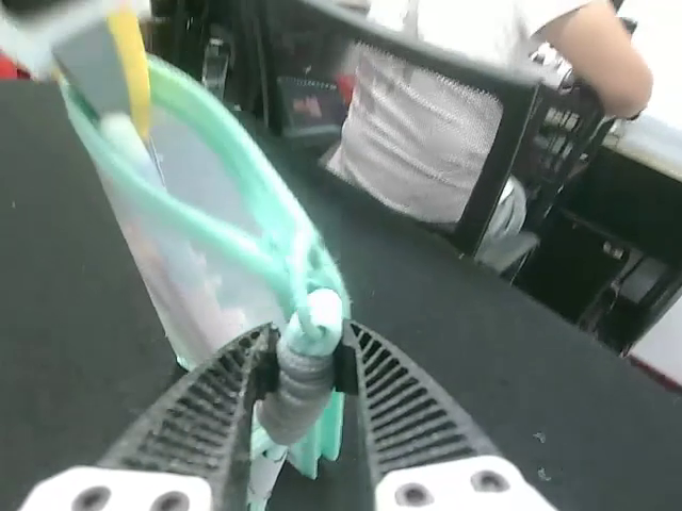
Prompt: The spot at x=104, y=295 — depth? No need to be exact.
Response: 34 centimeters

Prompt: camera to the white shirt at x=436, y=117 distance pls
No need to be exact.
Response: 63 centimeters

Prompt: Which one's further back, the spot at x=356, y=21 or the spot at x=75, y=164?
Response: The spot at x=356, y=21

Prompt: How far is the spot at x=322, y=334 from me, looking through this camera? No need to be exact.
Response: 12 centimeters

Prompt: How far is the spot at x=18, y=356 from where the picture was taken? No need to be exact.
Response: 29 centimeters

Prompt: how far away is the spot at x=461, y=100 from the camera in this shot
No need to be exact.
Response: 61 centimeters

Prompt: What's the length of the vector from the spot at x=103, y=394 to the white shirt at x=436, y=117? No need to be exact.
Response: 51 centimeters

